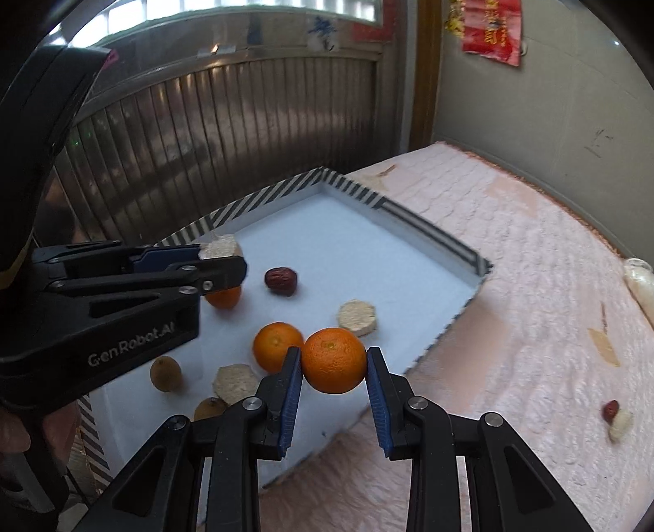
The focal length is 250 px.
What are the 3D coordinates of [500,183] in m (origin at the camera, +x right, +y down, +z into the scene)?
(0.322, -0.163, 0.379)

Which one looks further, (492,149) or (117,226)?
(492,149)

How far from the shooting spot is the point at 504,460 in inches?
1.58

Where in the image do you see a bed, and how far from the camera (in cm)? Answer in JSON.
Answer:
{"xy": [512, 253], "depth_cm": 24.1}

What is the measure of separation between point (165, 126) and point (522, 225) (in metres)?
0.514

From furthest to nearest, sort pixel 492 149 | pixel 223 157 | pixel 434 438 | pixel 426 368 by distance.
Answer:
pixel 492 149 → pixel 223 157 → pixel 426 368 → pixel 434 438

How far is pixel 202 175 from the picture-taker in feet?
1.119

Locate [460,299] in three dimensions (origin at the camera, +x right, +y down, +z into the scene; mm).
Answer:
(113, 27, 193)

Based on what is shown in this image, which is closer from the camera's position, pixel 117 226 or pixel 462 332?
pixel 462 332

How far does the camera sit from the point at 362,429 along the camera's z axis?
128mm

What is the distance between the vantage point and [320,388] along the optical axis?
0.344 ft

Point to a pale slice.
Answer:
[620,425]

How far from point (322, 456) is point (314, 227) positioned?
0.210m

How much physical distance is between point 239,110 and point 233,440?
1.345ft

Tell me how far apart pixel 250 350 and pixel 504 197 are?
1.401ft

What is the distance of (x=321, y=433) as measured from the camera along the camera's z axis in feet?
0.414

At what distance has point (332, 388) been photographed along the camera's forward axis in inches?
4.07

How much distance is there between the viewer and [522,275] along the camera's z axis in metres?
0.216

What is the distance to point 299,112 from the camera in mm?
402

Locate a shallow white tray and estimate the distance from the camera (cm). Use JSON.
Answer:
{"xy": [463, 248], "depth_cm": 19.3}
